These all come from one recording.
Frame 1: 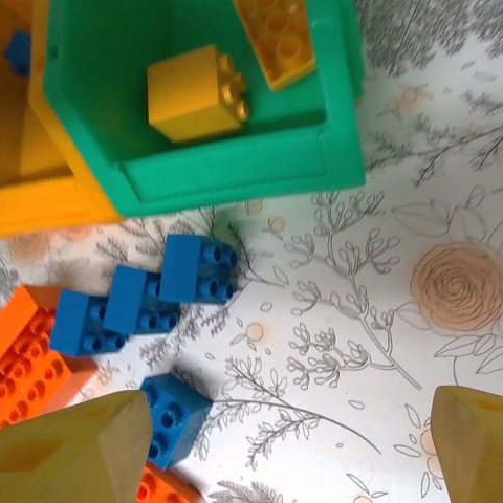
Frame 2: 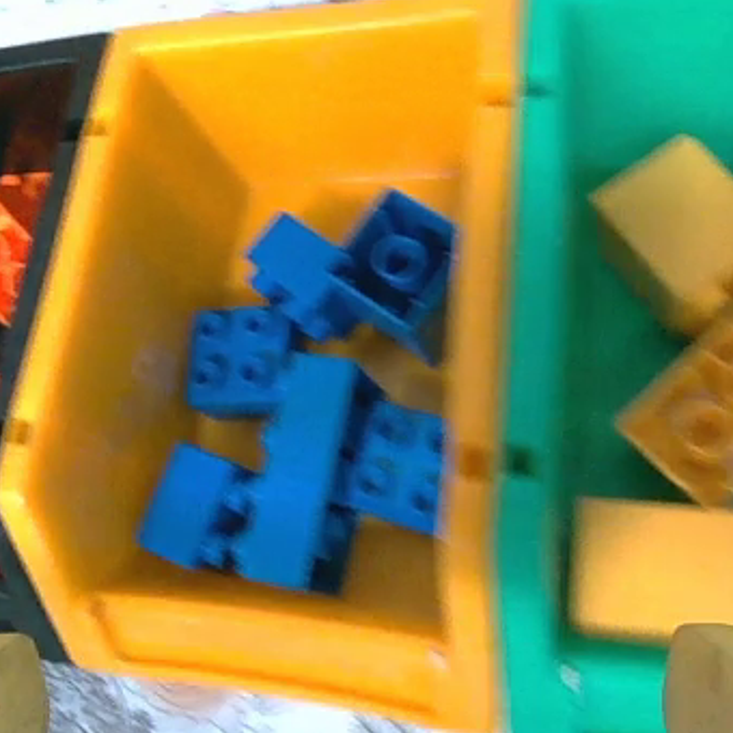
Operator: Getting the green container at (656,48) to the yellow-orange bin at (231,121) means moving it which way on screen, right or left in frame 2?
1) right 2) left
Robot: 2) left
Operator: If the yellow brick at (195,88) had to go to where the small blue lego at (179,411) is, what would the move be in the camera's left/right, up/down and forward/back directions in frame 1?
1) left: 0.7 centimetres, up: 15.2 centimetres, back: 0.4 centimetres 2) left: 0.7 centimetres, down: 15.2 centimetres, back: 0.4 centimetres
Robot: 2) left: 0.7 centimetres, down: 15.2 centimetres, back: 0.4 centimetres
